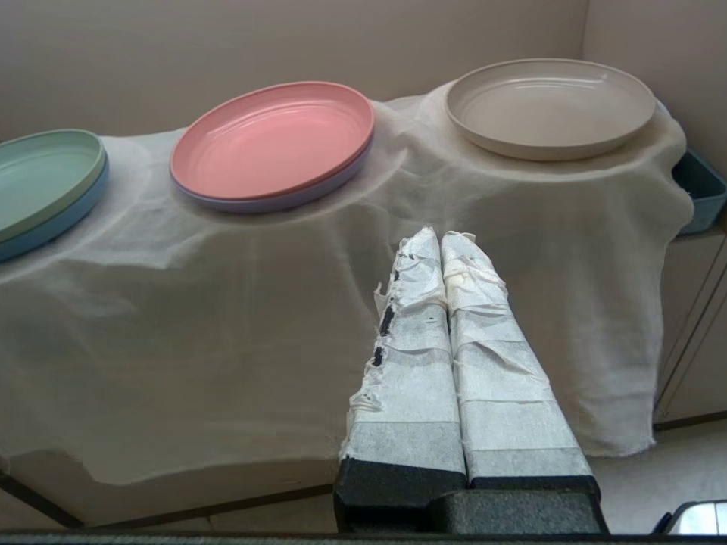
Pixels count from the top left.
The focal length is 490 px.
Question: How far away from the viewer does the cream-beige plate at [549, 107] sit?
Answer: approx. 49.4 cm

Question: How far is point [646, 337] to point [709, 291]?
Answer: approx. 11.3 cm

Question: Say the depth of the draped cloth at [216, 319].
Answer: approx. 42.5 cm

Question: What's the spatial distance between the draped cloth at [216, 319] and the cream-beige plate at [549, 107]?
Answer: approx. 38.4 cm

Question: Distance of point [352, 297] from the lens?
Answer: approx. 42.8 cm

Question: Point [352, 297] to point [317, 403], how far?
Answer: approx. 10.5 cm

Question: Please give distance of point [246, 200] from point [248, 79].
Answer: approx. 32.9 cm

